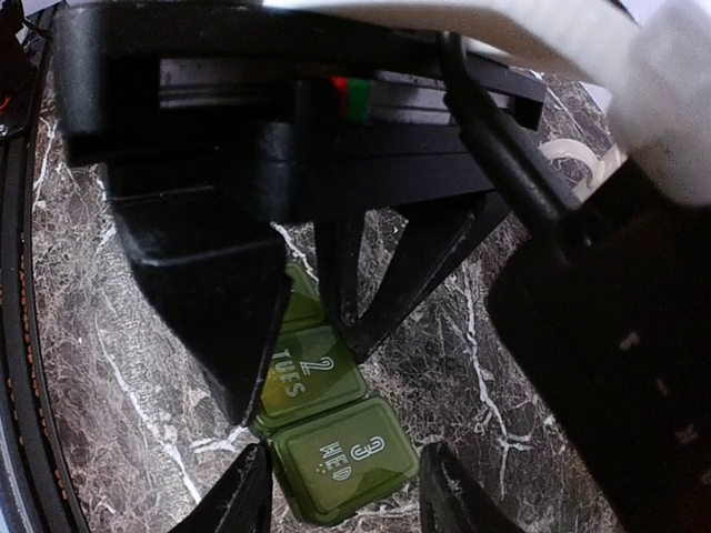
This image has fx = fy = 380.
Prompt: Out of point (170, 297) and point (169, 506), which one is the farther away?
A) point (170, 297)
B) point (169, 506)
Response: B

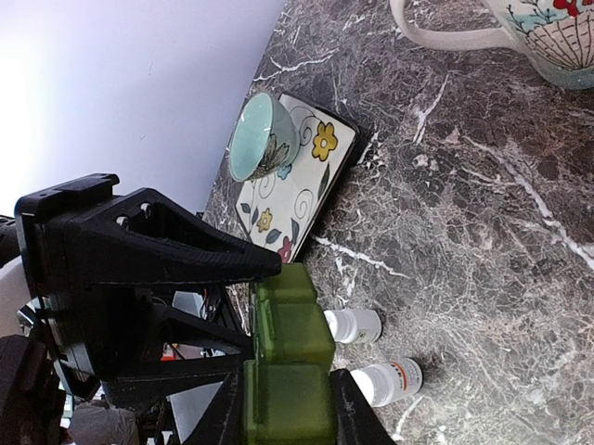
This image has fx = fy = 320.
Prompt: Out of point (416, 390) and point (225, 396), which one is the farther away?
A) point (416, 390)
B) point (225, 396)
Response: A

